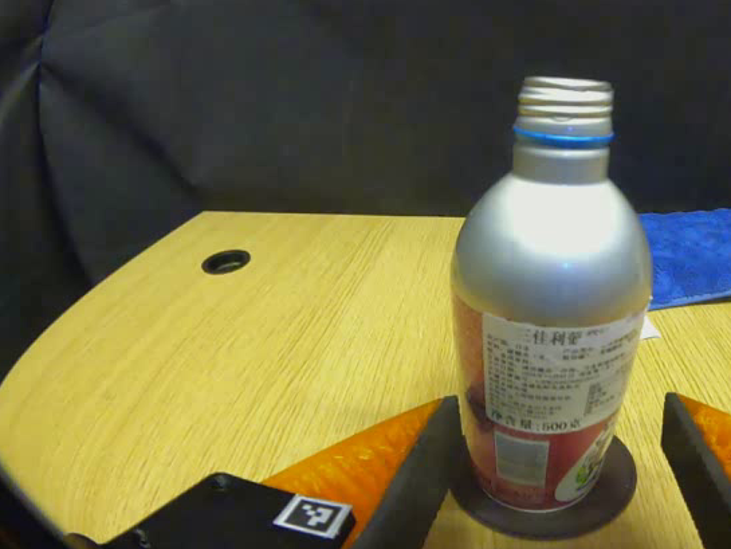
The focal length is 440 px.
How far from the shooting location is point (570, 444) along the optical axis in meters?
0.100

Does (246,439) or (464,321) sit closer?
(464,321)

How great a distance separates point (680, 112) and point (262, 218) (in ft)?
1.453

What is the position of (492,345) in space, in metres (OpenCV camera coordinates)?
(0.028, 0.019, 0.093)

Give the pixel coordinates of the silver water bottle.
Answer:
(551, 274)

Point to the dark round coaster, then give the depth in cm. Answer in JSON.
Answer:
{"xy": [610, 509], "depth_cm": 12.3}

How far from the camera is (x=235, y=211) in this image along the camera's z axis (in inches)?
19.36

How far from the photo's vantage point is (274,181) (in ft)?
1.461

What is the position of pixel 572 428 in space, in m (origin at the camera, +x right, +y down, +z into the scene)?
(0.049, 0.047, 0.096)

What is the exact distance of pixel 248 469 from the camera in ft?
0.627

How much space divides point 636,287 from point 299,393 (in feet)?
0.653

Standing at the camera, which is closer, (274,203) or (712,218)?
(712,218)

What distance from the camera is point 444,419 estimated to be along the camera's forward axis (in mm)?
134

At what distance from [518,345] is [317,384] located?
0.570 feet

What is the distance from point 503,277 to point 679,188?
36.9 cm

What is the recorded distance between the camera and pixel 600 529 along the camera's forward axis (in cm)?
12.1

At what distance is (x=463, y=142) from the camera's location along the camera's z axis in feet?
1.184

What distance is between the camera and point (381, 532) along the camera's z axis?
0.263 feet

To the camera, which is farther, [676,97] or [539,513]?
[676,97]
